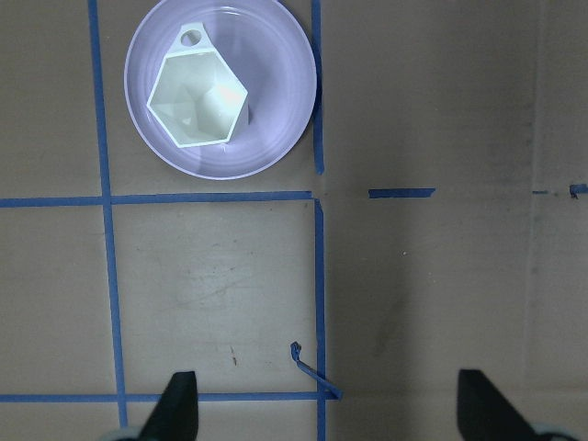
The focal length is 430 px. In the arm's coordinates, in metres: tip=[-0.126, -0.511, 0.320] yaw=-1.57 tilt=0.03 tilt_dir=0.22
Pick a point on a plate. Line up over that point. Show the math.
Plate: pixel (255, 34)
Going straight down, the gripper lands at: (311, 249)
Offset right in the picture ~ -0.057 m
Offset up in the picture ~ 0.236 m
Picture right, in the arm's axes = (cos(yaw), sin(yaw)) = (cos(-1.57), sin(-1.57)) = (0.001, -1.000)
Picture up, in the arm's axes = (-sin(yaw), cos(yaw)) = (1.000, 0.001)
Move = offset right * picture right + offset up * picture up = -0.057 * (0.001, -1.000) + 0.236 * (1.000, 0.001) = (0.236, 0.057) m
Goal = tip + move = (-0.126, -0.511) + (0.236, 0.057) = (0.110, -0.454) m
Length of the move = sqrt(0.236**2 + 0.057**2) = 0.243 m
Lined up to begin with (within 0.02 m)? 0.243 >= 0.02, so no
